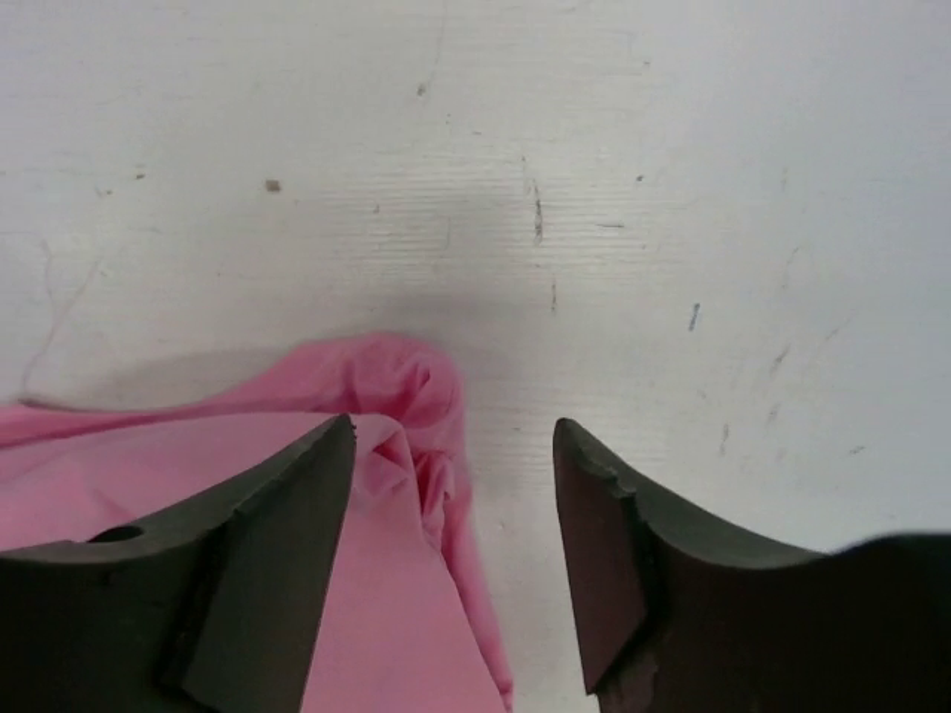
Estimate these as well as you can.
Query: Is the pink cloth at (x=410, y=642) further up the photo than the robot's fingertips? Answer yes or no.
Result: No.
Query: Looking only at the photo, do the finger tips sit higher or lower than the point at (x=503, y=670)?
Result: Higher.
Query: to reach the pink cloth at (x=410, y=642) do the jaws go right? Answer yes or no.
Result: No.
